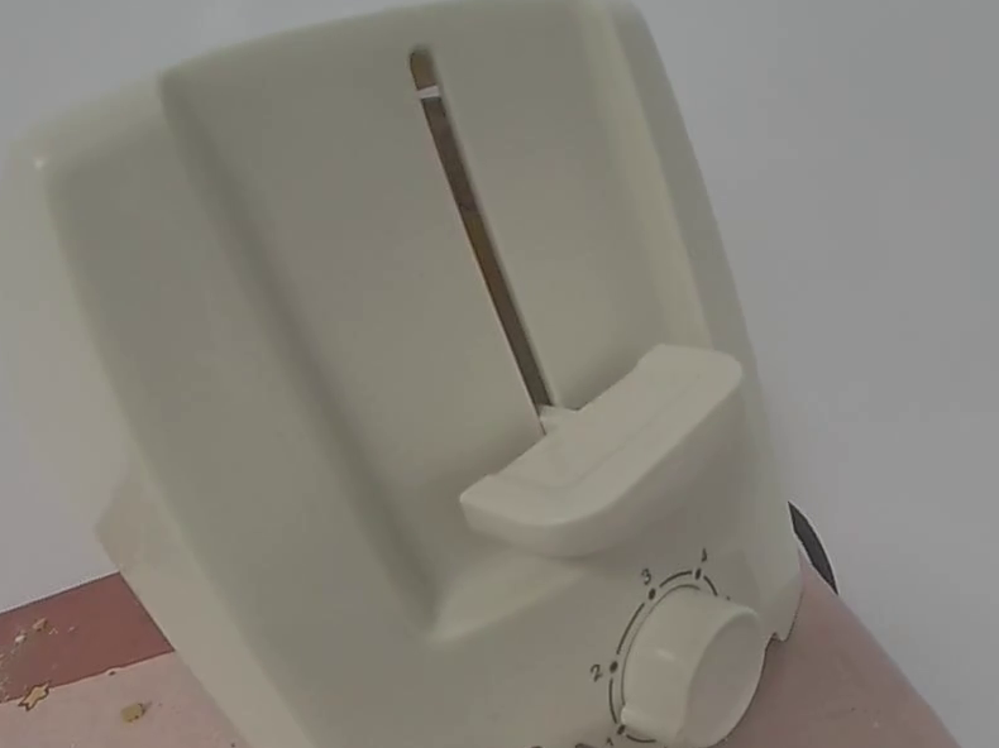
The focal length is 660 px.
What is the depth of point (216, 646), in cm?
8.4
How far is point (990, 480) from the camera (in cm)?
37.9
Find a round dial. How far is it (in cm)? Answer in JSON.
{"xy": [696, 655], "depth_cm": 11.0}
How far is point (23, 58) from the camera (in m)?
0.227
